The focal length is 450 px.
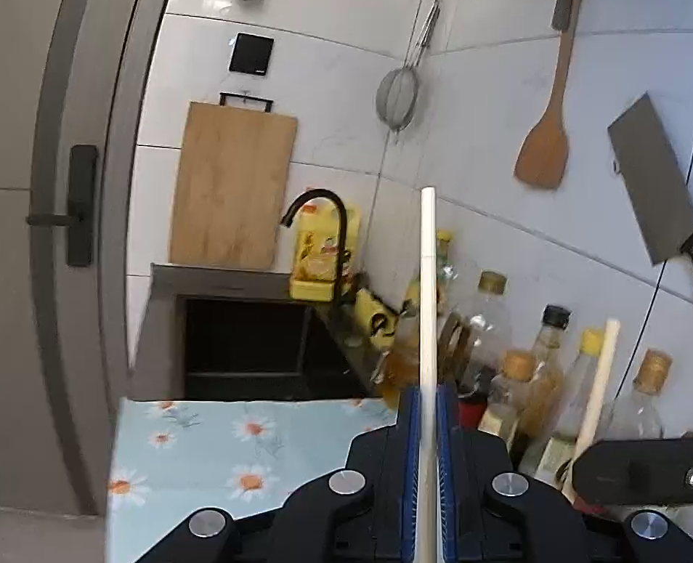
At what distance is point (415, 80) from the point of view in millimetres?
895

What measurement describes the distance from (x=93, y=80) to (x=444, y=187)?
2.721 feet

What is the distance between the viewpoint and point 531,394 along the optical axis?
1.566 ft

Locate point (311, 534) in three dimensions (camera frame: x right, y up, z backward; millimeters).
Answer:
(-8, -43, -68)

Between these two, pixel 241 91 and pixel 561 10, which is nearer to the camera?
pixel 561 10

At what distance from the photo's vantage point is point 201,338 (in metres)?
1.01

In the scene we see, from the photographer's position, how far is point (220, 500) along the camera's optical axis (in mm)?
450

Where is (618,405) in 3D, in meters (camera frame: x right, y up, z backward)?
(0.274, -0.130, -0.386)

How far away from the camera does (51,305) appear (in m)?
0.98

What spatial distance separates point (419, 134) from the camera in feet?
3.05

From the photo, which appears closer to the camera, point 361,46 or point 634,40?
point 634,40

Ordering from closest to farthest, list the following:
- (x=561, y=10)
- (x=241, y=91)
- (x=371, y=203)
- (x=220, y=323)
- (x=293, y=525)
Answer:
(x=293, y=525)
(x=561, y=10)
(x=241, y=91)
(x=220, y=323)
(x=371, y=203)

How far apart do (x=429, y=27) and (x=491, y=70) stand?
30.6 cm

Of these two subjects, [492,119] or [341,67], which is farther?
[341,67]

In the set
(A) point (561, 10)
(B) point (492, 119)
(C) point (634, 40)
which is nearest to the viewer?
(C) point (634, 40)

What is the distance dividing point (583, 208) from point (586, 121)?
0.12 meters

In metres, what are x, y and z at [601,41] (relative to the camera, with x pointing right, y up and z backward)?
(0.321, 0.324, -0.460)

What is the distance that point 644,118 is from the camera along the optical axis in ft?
1.28

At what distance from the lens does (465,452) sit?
0.09 m

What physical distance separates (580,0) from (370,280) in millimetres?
797

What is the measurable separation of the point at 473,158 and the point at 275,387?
26.65 inches

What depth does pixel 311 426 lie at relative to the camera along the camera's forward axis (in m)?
0.62

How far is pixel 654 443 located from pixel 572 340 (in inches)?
17.78
